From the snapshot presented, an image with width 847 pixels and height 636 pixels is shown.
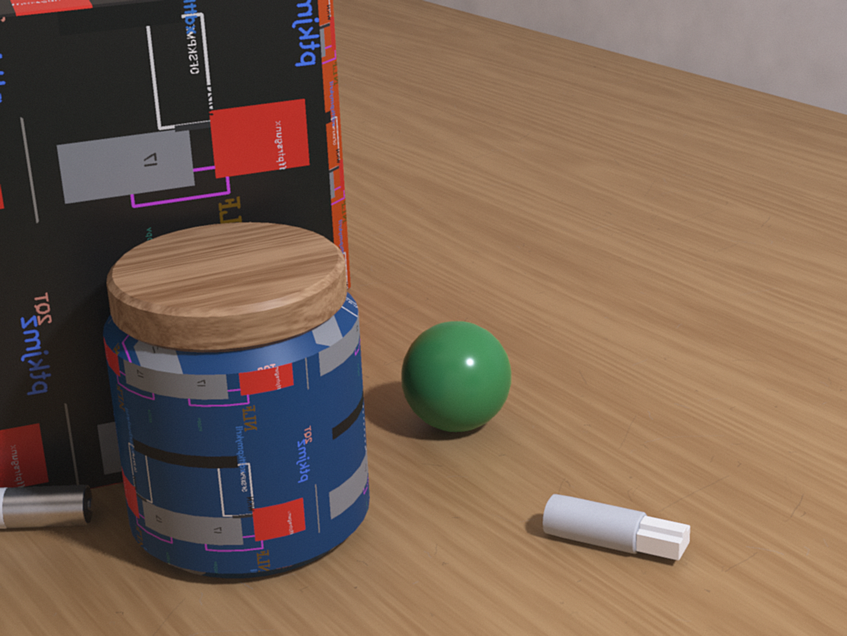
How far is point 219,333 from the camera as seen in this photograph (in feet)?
1.492

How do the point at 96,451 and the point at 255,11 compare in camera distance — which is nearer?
the point at 255,11

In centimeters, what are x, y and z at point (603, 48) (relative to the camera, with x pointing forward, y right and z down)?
(111.1, 13.4, -20.1)

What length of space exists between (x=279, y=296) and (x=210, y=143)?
82mm

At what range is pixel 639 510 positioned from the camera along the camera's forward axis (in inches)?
20.62

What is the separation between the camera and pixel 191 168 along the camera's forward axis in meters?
0.516

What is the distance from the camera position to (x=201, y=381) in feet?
1.502

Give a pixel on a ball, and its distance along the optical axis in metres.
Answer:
(456, 376), 0.556 metres

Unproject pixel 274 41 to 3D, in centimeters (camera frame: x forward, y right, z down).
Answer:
(50.8, -5.1, -9.4)

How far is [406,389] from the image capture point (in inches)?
22.39

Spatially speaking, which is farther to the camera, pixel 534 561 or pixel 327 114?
pixel 327 114

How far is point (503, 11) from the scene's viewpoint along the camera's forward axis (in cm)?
119.8

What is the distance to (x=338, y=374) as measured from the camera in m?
0.480

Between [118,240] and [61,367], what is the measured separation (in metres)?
0.051

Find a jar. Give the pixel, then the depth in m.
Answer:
(238, 398), 0.461 m

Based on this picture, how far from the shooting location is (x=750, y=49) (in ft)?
3.251

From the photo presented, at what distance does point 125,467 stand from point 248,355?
0.226 ft

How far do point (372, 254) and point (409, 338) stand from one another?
4.08 inches

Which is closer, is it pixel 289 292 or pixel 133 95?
pixel 289 292
